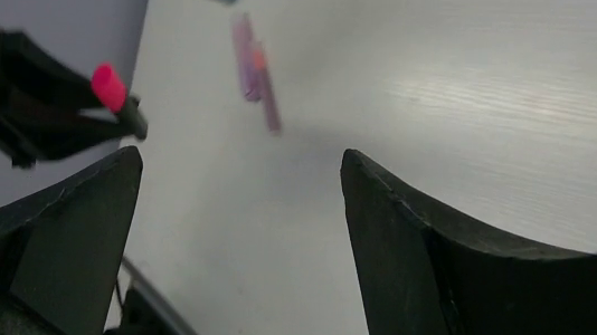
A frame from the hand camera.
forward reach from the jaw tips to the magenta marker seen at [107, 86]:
144 mm
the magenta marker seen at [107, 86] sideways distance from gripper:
left: 110 mm
